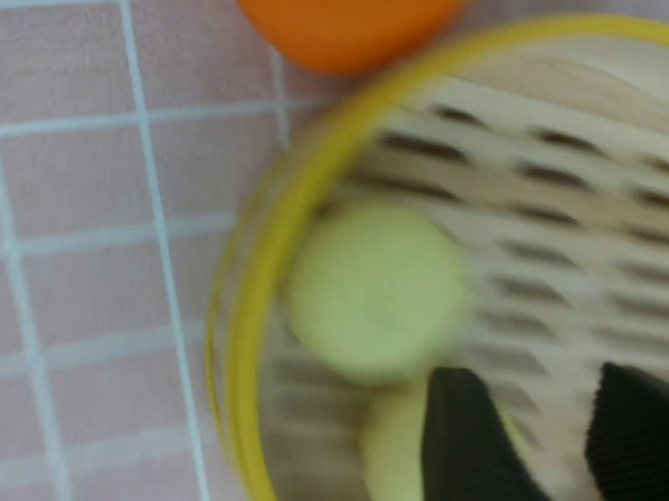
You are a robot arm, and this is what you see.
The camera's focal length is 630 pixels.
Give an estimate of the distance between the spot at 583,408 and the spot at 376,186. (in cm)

13.1 cm

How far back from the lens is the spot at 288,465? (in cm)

22.6 cm

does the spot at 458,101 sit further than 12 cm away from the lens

yes

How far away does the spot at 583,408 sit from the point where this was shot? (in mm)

271 mm

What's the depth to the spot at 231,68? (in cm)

24.1 cm

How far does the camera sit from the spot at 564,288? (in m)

0.265 m

